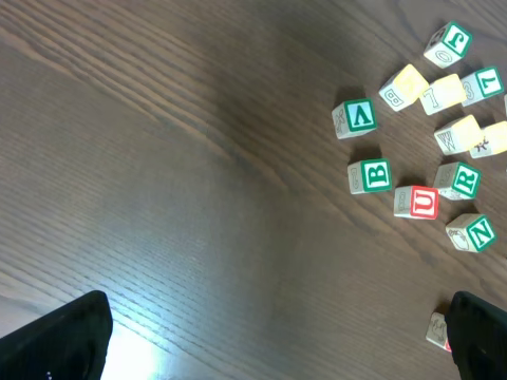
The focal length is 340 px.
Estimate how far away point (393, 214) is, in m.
0.36
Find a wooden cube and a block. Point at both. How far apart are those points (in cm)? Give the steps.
Wooden cube: at (471, 233), depth ≈ 34.3 cm
Block: at (406, 86), depth ≈ 33.8 cm
Offset in the image plane ≈ 16.2 cm
Depth offset = 34.3 - 33.8 = 0.5 cm
Total distance = sqrt(offset in the image plane^2 + depth offset^2) = sqrt(16.2^2 + 0.5^2) = 16.2 cm
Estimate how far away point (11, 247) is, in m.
0.28
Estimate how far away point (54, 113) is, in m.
0.30
